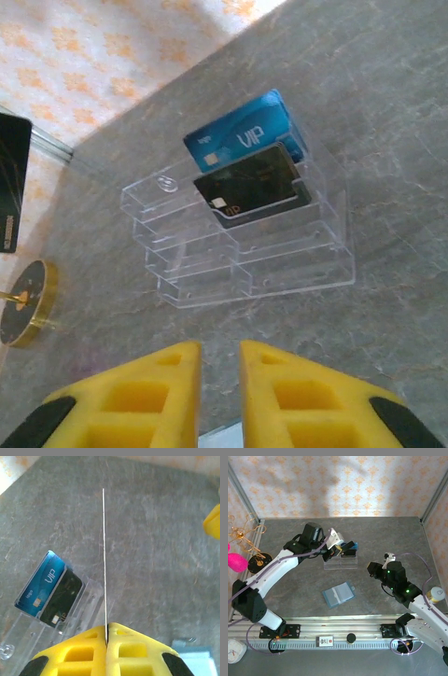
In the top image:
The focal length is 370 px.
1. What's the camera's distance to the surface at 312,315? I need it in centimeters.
29 centimeters
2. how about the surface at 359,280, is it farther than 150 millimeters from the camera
Yes
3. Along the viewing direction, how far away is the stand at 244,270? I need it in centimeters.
34 centimeters
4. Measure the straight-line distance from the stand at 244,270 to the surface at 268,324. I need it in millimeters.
54 millimeters
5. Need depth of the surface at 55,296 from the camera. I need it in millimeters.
604 millimeters
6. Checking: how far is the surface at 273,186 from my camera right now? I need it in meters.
0.28 meters
